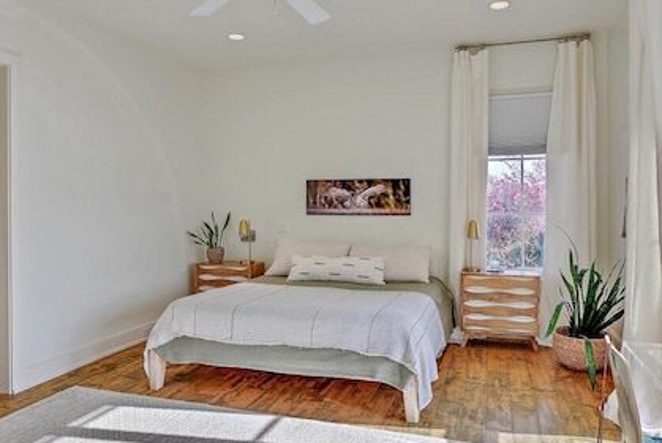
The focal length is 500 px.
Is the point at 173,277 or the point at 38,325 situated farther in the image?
the point at 173,277

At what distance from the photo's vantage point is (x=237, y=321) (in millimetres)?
3397

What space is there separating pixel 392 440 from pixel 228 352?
1.30 m

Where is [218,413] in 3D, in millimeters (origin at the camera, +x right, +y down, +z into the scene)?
(-679, 1167, 3122)

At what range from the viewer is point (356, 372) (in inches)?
126

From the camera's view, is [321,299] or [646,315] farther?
[321,299]

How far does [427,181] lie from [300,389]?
2.41 metres

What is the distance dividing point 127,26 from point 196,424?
3238 millimetres

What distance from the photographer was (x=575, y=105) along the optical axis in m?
4.35

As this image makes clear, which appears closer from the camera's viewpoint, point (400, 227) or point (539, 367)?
point (539, 367)

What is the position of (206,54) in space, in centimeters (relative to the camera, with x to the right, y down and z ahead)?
(-126, -170, 506)

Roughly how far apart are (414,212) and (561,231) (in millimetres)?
1366

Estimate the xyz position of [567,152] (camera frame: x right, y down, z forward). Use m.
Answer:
(2.14, -0.62, 4.40)

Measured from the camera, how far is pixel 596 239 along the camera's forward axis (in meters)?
4.36

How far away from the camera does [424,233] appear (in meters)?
4.98

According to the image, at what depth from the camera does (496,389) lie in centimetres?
347

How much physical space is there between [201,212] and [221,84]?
1.47 meters

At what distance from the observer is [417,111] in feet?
16.1

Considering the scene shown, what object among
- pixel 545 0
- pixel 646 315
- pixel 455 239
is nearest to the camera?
pixel 646 315

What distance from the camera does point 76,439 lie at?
2826mm

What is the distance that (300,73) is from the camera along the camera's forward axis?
532 cm

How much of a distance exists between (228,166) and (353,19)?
237 centimetres

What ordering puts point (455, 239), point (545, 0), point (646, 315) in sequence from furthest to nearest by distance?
point (455, 239) → point (545, 0) → point (646, 315)
